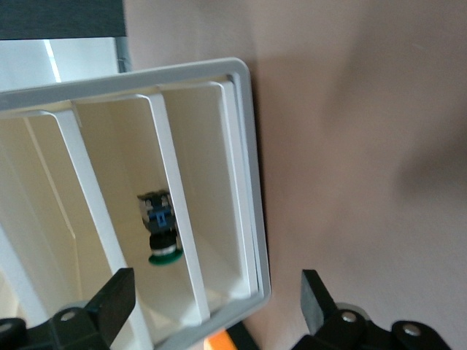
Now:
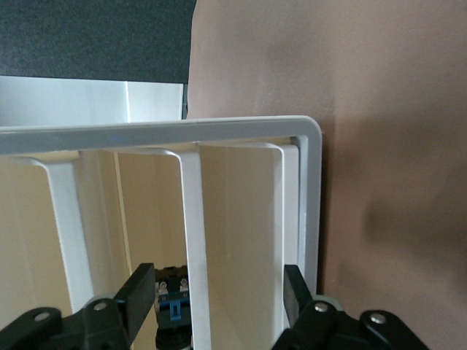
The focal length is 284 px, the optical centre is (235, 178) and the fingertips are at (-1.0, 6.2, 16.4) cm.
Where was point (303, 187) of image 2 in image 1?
[241, 115]
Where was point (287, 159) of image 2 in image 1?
[226, 93]
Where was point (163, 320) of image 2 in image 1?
[153, 227]
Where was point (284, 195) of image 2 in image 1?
[228, 123]
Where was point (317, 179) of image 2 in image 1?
[250, 106]
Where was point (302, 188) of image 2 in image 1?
[240, 116]
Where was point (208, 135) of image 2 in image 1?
[168, 79]
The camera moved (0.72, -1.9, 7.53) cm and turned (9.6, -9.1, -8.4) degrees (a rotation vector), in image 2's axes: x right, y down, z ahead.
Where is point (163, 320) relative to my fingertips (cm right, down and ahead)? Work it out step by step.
Match in image 1: (153, 227)
Lens distortion: small
Without the rotation = (153, 227) rotated by (-9.6, 9.1, 8.4) degrees = (188, 266)
Parallax in y = 266 - 320 = -54 px
Pixels from centre = 266 - 178 = 88 px
Depth = (focal length × move down - pixels from centre × move ahead) / parallax = (284 × (-1.9) - 88 × 7.53) / (-54) = (-539.6 - 662.64) / (-54) = -1202.24 / (-54) = 22.3 cm
Right of the camera ≈ -5.7 cm
Down from the camera ≈ 11.4 cm
Offset = (right, down, depth) - fingertips = (-5.7, 11.4, 22.3) - (-1.0, 6.2, 16.4) = (-4.7, 5.2, 5.9) cm
Is that point where the fingertips would close? no
